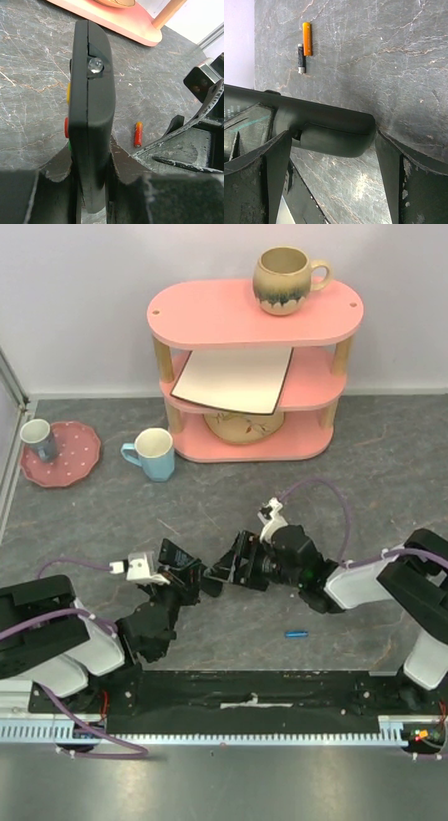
Input: Would the surface at (63,106) be farther from the viewpoint than the remote control at pixel (89,106)? True or false?
Output: true
Input: Checking: how far is the surface at (86,31) from my camera right now?
Output: 3.0 in
Input: Find the distance between the surface at (86,159) and the camera.
Output: 3.0 in
Input: How far does the camera sit from the surface at (104,221)?
Output: 8.1 in
Input: how far apart the remote control at pixel (89,106) and the surface at (86,159)
Output: 1.0 in
Input: In this picture, how far from the camera is the surface at (197,152)?
Output: 6.2 in
Input: Looking at this photo, what's the depth of the surface at (221,46)?
Output: 31.4 in
Input: Checking: how far is the surface at (89,41) from my camera right now?
Output: 3.0 in
